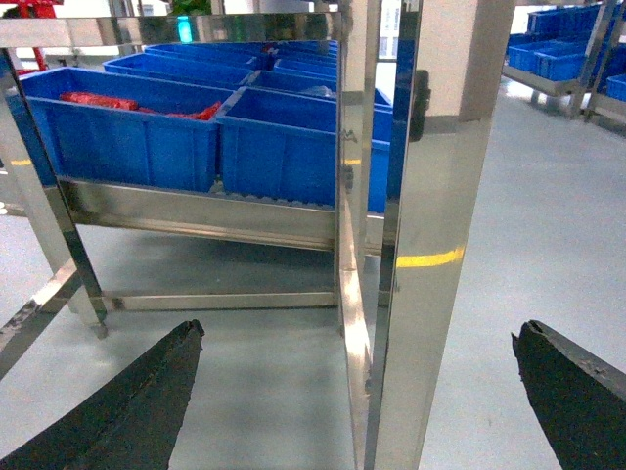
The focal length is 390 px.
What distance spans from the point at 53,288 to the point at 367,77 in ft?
2.266

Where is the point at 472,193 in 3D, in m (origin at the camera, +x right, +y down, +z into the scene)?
(0.074, -0.025, 0.190)

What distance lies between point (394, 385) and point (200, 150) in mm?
714

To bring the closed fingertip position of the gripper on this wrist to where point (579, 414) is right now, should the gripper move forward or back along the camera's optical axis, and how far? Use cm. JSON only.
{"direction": "back", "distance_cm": 2.4}

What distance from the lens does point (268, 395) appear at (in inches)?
30.47

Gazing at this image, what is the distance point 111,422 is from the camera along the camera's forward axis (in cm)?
6.9

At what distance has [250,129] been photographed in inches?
32.10

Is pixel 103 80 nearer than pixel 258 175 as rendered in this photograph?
No

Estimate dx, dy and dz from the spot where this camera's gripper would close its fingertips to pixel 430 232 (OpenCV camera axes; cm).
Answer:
(4.8, -2.9, 10.0)

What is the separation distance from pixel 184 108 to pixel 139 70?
28.8 cm

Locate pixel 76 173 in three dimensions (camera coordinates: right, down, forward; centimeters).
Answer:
(-53.8, -15.7, 85.7)

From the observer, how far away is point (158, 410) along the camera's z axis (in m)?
0.083

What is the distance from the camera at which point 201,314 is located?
968 millimetres

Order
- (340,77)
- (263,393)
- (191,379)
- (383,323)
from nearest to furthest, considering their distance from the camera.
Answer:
1. (191,379)
2. (383,323)
3. (340,77)
4. (263,393)

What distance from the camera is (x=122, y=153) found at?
0.834 m

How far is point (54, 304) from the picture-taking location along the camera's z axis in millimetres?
730

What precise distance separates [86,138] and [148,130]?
0.441ft

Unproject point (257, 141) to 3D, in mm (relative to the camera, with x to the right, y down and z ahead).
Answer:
(-133, -220, 831)

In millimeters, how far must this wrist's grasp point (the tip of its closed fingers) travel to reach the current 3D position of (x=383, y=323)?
148

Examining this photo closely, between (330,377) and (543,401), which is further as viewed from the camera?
(330,377)

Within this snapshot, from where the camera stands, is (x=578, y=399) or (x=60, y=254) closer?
(x=578, y=399)

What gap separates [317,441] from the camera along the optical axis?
0.692m

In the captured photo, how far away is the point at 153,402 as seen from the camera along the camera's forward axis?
0.265ft

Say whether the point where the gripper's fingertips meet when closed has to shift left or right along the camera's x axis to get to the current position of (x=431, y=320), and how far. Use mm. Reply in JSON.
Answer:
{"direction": "right", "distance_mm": 57}

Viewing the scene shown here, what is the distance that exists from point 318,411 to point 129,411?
2.392 ft

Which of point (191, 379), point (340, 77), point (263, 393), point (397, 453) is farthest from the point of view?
point (263, 393)

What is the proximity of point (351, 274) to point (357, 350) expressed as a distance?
0.187 metres
